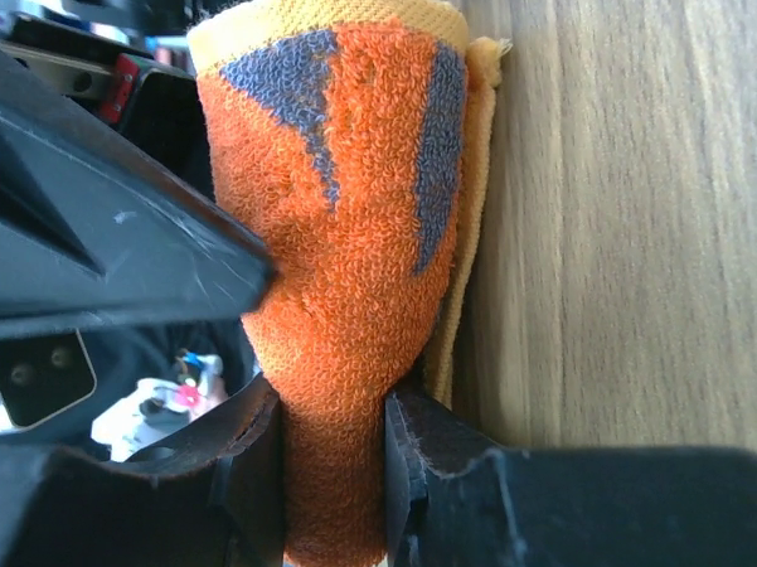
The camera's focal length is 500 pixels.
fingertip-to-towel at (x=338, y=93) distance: 8.2 cm.
